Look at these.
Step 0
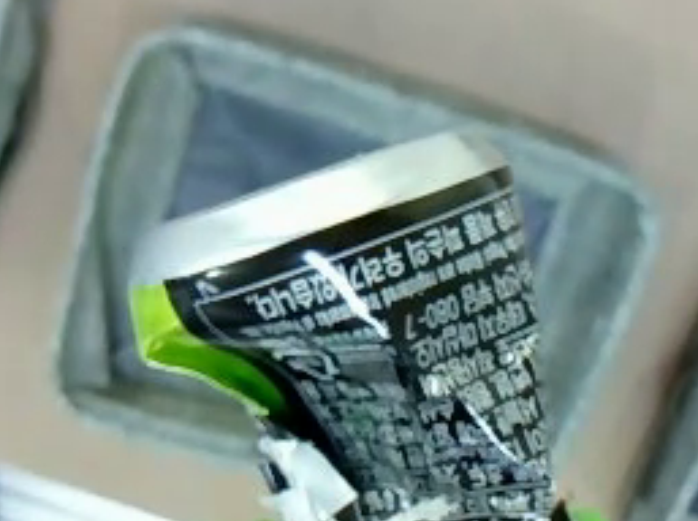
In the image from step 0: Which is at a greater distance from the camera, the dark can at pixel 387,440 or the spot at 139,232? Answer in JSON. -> {"answer": "spot at 139,232"}
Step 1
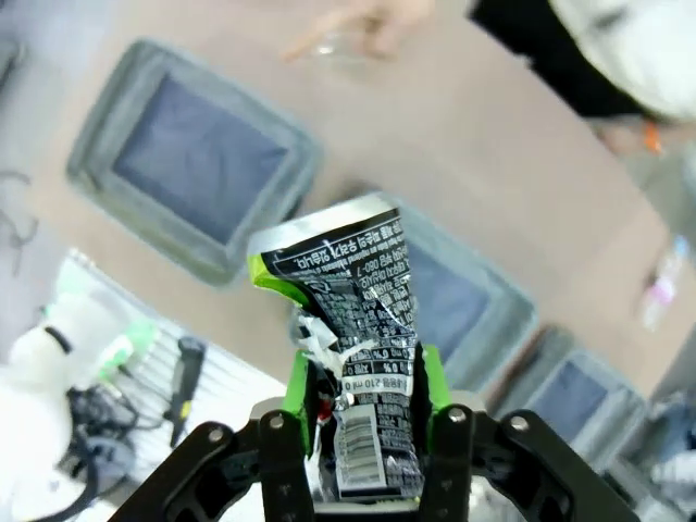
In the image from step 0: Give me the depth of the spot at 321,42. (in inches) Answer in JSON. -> {"answer_in": 21.6}
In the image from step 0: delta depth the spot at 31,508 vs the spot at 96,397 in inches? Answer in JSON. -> {"answer_in": 9.8}
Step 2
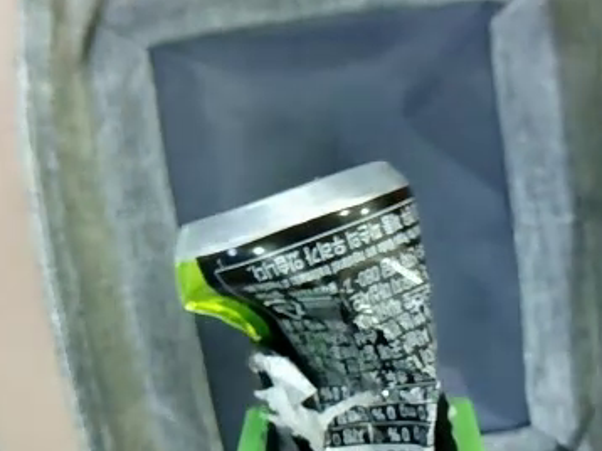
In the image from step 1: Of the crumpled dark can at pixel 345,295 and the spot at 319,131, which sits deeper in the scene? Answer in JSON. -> {"answer": "spot at 319,131"}
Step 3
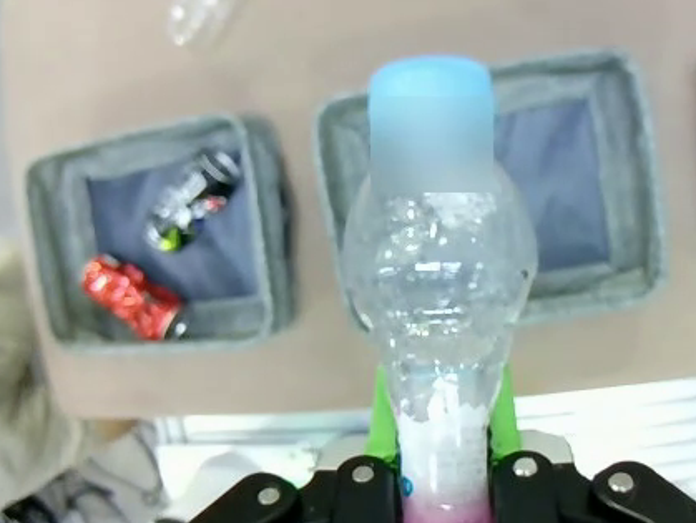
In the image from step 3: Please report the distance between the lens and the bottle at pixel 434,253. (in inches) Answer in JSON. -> {"answer_in": 4.4}
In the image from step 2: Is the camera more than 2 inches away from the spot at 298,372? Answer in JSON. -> {"answer": true}
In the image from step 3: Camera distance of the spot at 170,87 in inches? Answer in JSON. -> {"answer_in": 25.3}
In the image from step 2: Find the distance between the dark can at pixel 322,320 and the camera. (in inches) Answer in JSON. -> {"answer_in": 4.2}
